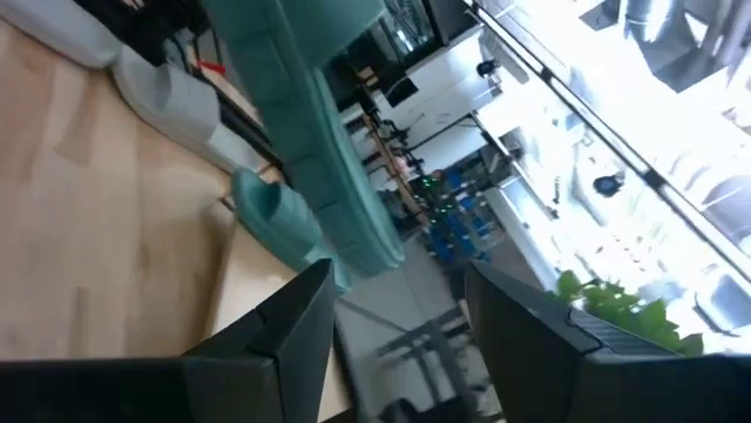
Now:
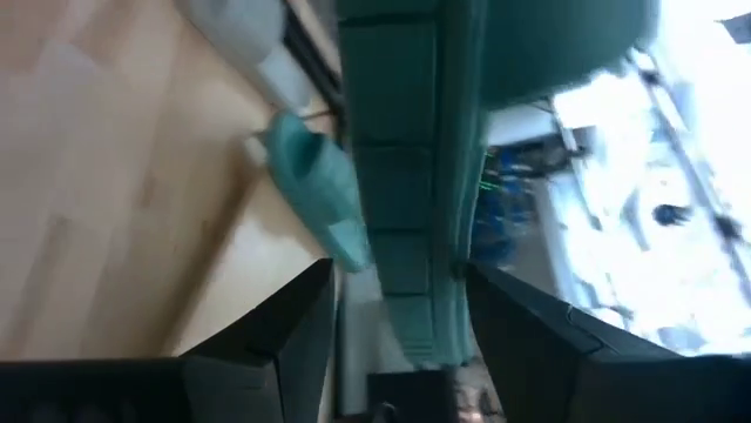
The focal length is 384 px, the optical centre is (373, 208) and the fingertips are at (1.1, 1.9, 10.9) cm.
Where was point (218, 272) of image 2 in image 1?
[222, 308]
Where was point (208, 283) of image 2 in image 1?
[214, 322]
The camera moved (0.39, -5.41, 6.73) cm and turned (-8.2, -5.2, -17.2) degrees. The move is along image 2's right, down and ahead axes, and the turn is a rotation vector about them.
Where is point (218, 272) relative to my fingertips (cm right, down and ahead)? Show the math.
In image 1: (222, 308)
Lens distortion: small
Without the rotation = (222, 308) rotated by (8.2, 5.2, 17.2) degrees = (249, 208)
Parallax in y = 208 - 272 = -64 px
Pixels from centre = 208 - 208 = 0 px
Depth = (focal length · move down - pixels from centre · move ahead) / parallax = (384 · (-5.41) - 0 · 6.73) / (-64) = (-2077.44 - 0) / (-64) = -2077.44 / (-64) = 32.5 cm
Right of the camera = (x - centre x) · depth / focal length = (218 - 373) · 32.5 / 384 = -13.1 cm
Down from the camera = (y - centre y) · depth / focal length = (272 - 208) · 32.5 / 384 = 5.4 cm
From the fingertips = (right, down, depth) - fingertips = (-13.1, 5.4, 32.5) - (1.1, 1.9, 10.9) = (-14.2, 3.5, 21.6) cm
Between the fingers? no
